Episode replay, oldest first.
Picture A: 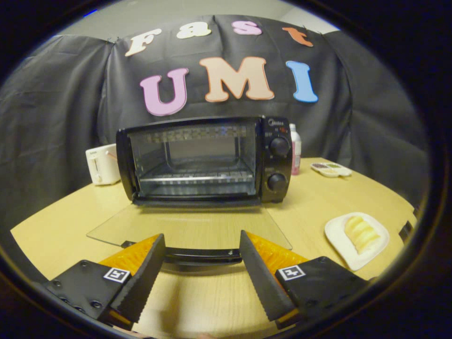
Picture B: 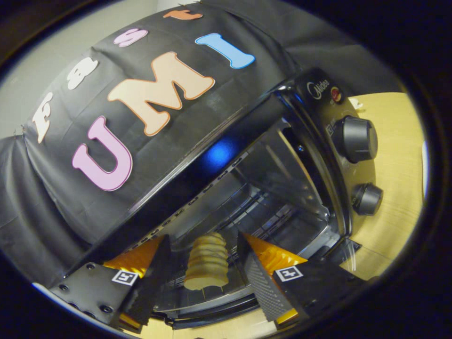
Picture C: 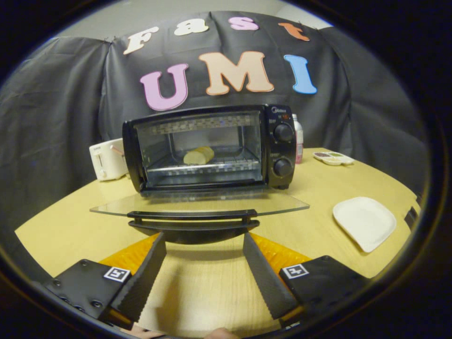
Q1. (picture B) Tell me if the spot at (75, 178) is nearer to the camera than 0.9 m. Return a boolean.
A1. true

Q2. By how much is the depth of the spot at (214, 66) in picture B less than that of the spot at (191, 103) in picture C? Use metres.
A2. 0.228

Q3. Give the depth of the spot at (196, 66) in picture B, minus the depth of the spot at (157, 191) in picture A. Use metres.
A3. 0.143

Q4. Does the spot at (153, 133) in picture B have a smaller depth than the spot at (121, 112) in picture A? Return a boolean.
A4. true

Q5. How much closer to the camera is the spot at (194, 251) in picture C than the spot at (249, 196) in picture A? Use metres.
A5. 0.131

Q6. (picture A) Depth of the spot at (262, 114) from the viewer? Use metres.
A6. 0.711

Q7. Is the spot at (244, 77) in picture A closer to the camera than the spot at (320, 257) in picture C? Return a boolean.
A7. false

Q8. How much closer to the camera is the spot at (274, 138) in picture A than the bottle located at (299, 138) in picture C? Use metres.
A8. 0.248

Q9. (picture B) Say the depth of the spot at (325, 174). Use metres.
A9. 0.092

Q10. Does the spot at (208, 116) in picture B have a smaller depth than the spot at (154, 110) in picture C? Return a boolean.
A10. true

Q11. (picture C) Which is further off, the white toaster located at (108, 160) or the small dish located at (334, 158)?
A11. small dish

